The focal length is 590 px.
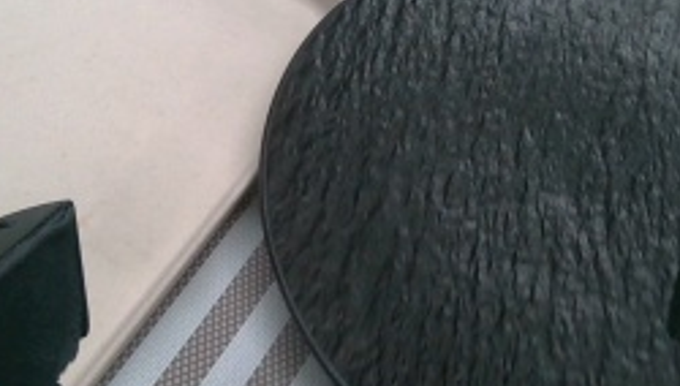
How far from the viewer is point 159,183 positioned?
0.205m

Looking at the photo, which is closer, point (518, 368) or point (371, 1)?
point (518, 368)

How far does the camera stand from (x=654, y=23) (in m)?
0.230

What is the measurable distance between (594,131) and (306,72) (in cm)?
10.5

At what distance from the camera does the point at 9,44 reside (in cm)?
22.8

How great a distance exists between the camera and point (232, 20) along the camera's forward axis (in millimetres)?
238

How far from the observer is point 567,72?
22.3 cm

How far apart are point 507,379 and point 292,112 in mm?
104

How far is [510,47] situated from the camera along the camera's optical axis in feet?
0.739

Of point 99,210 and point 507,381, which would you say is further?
point 99,210

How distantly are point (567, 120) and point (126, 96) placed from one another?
0.163 meters

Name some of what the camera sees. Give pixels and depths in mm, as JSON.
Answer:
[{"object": "plate", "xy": [558, 129], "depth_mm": 213}]

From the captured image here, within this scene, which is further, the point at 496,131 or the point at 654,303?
the point at 496,131

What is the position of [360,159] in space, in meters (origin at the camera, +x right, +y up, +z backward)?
(0.007, 0.011, -0.196)

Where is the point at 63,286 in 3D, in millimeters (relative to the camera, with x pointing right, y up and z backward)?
(-40, -13, -83)

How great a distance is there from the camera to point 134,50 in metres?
0.230

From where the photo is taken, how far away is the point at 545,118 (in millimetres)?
214
